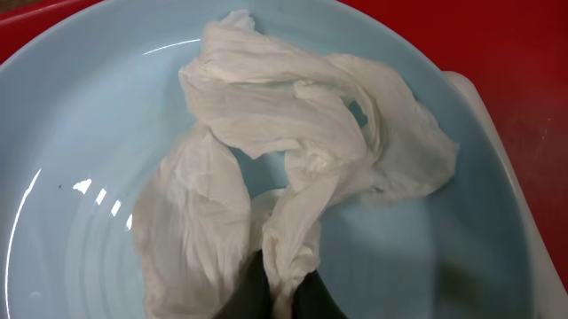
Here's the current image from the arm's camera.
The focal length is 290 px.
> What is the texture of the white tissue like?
Wrinkled and creased
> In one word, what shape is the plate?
Round
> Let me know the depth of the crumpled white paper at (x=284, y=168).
Approx. 10.4 centimeters.
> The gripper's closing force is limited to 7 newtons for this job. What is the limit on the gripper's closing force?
The closing force is limited to 7 newtons.
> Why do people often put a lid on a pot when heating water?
A lid keeps heat in, so the water boils sooner.
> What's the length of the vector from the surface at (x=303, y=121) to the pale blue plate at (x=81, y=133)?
Approx. 8.3 centimeters.
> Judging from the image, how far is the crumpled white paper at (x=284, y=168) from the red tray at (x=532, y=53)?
Approx. 10.6 centimeters.
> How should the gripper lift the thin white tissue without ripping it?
Pinch gently and lift slowly.
